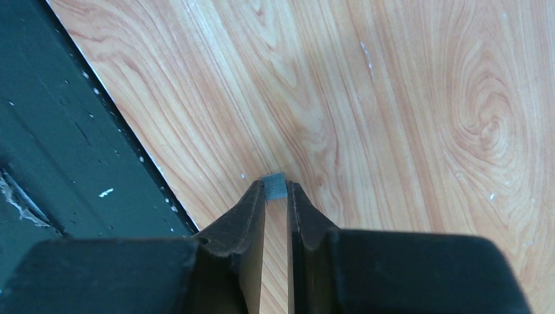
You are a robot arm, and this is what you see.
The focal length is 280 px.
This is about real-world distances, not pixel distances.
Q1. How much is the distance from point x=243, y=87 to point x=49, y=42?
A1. Roughly 8.7 cm

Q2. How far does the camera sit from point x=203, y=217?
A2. Roughly 15.7 cm

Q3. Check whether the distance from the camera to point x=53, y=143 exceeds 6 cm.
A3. Yes

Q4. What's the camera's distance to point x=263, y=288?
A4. Roughly 17.7 cm

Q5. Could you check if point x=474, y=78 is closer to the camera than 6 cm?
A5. No

